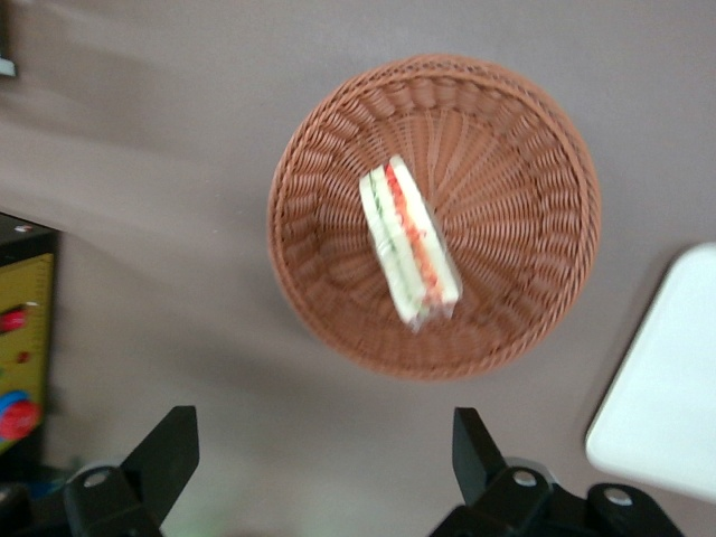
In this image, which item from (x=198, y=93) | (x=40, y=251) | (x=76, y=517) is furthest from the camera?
(x=40, y=251)

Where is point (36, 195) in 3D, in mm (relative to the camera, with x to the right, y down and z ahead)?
(-353, -86, 469)

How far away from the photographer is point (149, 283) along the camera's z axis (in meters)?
0.487

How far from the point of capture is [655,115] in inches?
15.36

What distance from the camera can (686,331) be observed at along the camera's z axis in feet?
1.451

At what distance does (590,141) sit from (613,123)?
24 mm

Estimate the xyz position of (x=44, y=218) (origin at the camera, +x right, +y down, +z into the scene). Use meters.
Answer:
(-0.350, -0.061, 0.476)

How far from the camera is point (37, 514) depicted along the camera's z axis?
99mm

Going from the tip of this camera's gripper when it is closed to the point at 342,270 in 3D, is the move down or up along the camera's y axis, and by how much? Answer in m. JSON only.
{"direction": "up", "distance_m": 0.057}

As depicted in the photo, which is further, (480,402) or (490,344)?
(480,402)

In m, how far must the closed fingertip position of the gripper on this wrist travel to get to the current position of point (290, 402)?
0.371

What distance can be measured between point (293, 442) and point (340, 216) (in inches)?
11.36

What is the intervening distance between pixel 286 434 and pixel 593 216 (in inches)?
16.15

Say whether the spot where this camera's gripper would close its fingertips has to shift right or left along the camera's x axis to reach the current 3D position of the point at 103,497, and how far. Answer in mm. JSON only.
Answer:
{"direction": "left", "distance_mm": 46}

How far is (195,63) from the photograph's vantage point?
41.5cm

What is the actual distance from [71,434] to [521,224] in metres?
0.606

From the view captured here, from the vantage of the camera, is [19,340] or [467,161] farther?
[19,340]

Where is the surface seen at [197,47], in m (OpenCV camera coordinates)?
(-0.156, -0.216, 0.411)

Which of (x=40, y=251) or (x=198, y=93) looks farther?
(x=40, y=251)

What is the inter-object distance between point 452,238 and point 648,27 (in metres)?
0.243

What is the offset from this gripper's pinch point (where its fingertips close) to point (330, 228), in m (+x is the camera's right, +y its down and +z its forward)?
(-0.018, -0.098, 0.270)

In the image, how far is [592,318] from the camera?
1.475 feet

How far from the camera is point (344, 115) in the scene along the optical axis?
37.9 cm

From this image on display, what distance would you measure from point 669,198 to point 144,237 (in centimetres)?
53.3

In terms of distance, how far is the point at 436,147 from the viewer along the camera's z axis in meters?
0.403

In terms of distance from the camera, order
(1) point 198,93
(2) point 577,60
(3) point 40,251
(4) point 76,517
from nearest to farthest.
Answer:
(4) point 76,517 → (2) point 577,60 → (1) point 198,93 → (3) point 40,251

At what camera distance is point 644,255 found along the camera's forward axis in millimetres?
426
